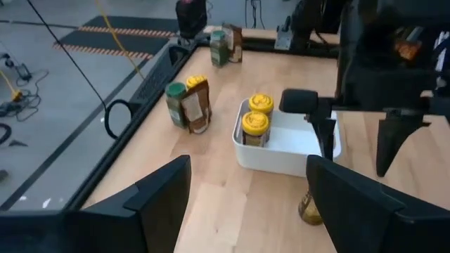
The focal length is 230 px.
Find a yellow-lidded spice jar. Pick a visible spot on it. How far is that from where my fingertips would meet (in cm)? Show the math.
Where the fingertips would meet: at (248, 168), depth ≈ 11.0 cm
Yellow-lidded spice jar: at (255, 119), depth ≈ 40.8 cm
Forward = object depth - fingertip depth = 40.8 - 11.0 = 29.8 cm
Right of the fingertips ≈ 4.1 cm
Down from the fingertips ≈ -3.5 cm
Total distance = √(forward² + right² + down²) = √(29.8² + 4.1² + (-3.5)²) = 30.3 cm
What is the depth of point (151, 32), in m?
2.854
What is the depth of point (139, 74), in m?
2.219
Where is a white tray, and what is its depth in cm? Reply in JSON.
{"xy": [278, 158], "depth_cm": 41.5}
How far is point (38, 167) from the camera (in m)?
1.523
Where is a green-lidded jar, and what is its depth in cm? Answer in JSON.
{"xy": [176, 88], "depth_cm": 49.5}
